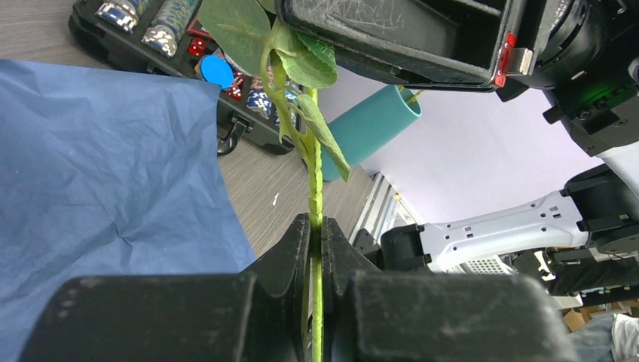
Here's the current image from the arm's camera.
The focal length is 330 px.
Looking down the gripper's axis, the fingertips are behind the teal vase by 33.2 cm.
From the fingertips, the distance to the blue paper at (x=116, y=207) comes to 27.0 cm.
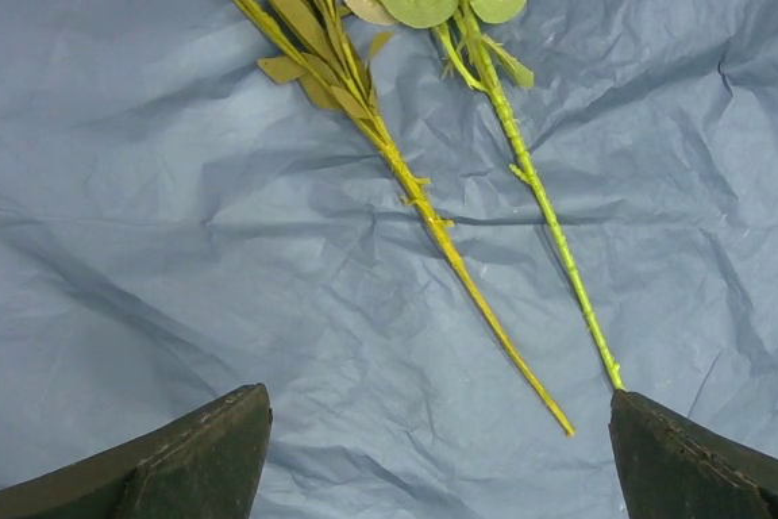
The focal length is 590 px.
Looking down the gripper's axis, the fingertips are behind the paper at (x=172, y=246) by 12.7 cm.
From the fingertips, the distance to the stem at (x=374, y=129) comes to 17.2 cm.
